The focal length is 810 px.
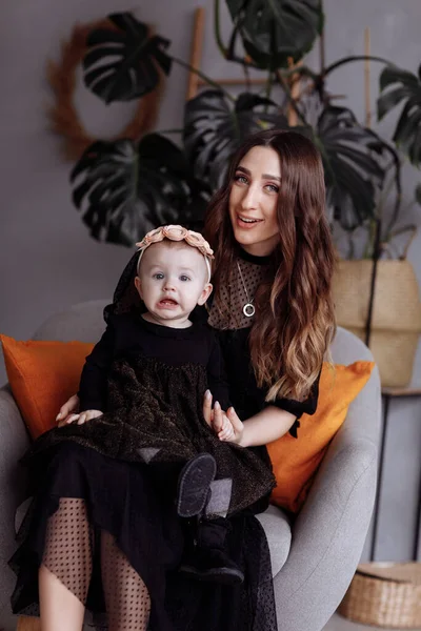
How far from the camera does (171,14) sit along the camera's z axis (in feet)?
10.2

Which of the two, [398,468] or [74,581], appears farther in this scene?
[398,468]

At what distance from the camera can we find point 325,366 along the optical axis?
1.97 metres

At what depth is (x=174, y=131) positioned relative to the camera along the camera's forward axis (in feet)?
8.86

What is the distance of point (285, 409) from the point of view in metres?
1.82

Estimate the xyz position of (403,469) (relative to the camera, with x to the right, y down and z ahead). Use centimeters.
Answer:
(70, 56, 293)

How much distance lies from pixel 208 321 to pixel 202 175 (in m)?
0.71

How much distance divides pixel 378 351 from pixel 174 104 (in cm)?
128

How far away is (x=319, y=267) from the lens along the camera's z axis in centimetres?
189

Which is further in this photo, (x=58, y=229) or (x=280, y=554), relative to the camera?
(x=58, y=229)

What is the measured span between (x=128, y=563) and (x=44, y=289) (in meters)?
2.06

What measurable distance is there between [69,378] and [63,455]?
50cm

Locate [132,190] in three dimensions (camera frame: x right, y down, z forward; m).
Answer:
(-0.25, -0.39, 2.54)

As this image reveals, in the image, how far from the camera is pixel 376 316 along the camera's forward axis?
8.21 feet

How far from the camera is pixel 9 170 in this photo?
333cm

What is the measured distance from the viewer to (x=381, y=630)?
7.65ft

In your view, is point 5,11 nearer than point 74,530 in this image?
No

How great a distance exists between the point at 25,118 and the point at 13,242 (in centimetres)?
51

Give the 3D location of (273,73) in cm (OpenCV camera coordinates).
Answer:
(20, -78, 261)

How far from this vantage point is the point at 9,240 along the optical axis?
132 inches

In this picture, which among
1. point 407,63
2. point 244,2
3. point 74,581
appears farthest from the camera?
point 407,63

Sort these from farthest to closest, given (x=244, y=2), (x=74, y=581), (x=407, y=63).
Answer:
(x=407, y=63) → (x=244, y=2) → (x=74, y=581)

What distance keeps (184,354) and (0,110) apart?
6.70 ft
